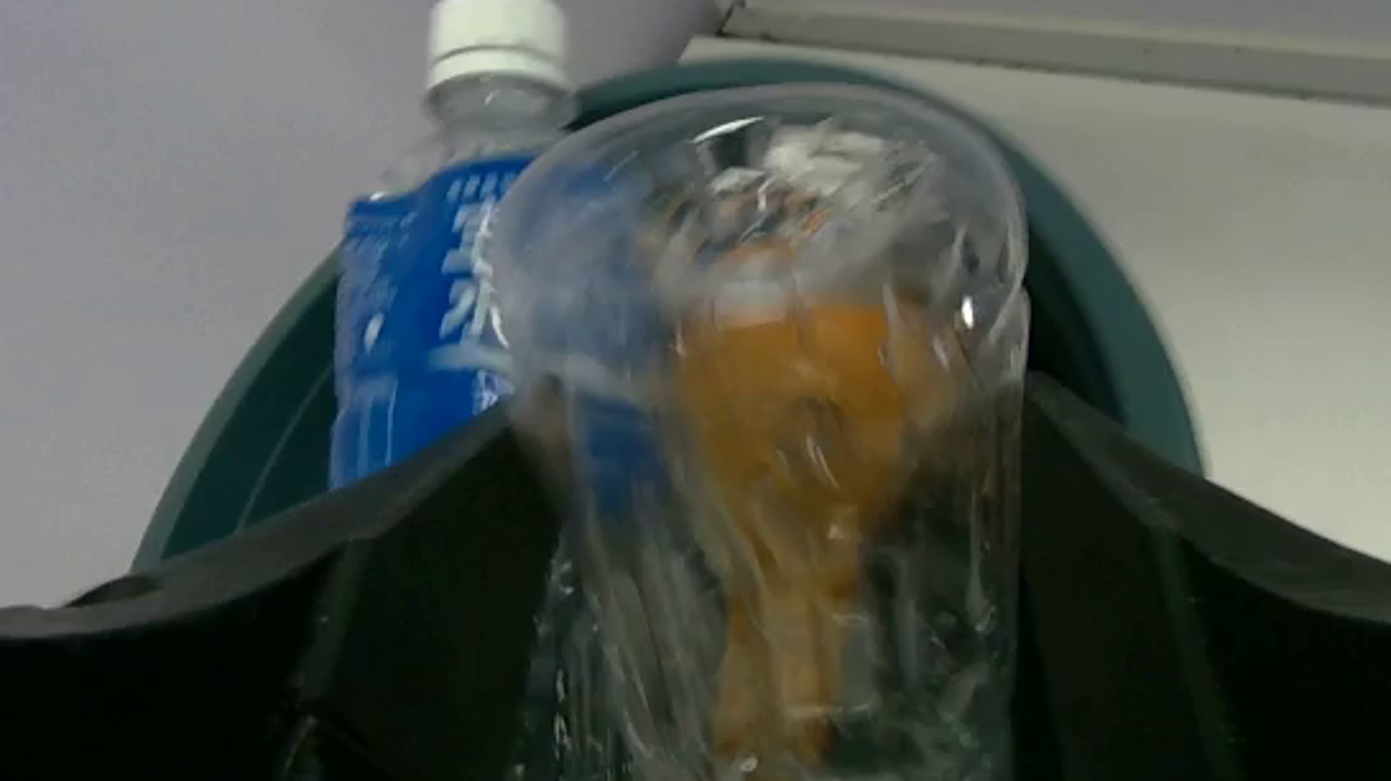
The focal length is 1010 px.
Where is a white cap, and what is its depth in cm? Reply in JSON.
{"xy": [491, 31], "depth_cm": 21.1}
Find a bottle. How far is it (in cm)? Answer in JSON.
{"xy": [422, 366], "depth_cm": 17.6}
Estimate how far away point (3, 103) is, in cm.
36.1
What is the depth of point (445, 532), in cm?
10.1
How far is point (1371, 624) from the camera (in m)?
0.053
